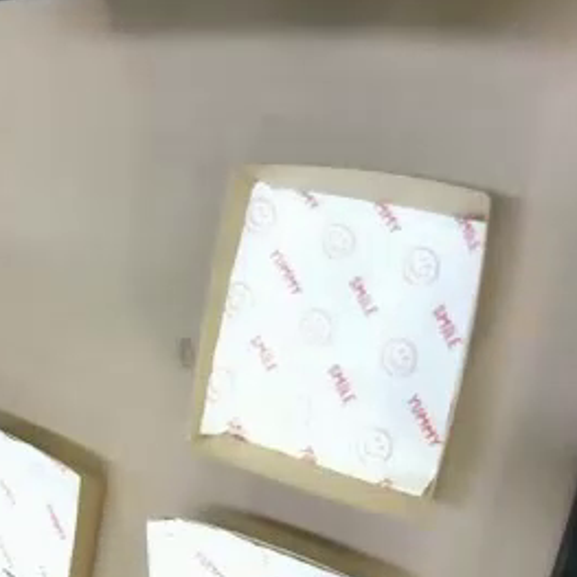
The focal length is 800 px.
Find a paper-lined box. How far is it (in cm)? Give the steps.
Position in the image: (345, 273)
Opposite edges: (307, 488), (365, 171)
Size in pixels = √((365 − 307)² + (488 − 171)²) = 322 px
Physical size ≈ 15.9 cm
Distance from the camera = focal length × physical size ÷ size in pixels = 800 × 15.9 ÷ 322 = 39.5 cm
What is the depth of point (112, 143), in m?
0.46
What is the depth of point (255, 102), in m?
0.41
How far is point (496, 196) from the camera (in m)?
0.34
